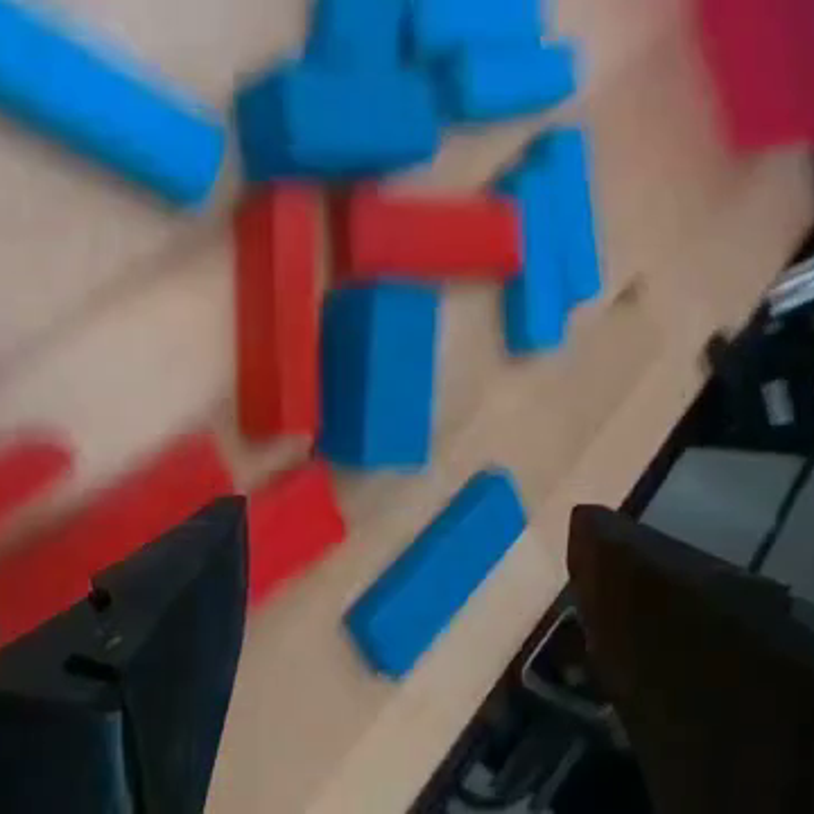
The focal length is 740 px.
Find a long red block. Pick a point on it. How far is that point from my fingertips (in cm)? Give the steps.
Where the fingertips would meet: at (415, 543), depth: about 11.0 cm
Long red block: at (279, 215), depth: about 21.7 cm
Forward = object depth - fingertip depth = 21.7 - 11.0 = 10.7 cm
Right of the fingertips: about -3.0 cm
Down from the fingertips: about -7.8 cm
Distance = sqrt(forward^2 + right^2 + down^2) = sqrt(10.7^2 + (-3.0)^2 + (-7.8)^2) = 13.6 cm
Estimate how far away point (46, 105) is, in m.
0.184
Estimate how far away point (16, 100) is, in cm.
18.2
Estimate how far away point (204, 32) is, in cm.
22.5
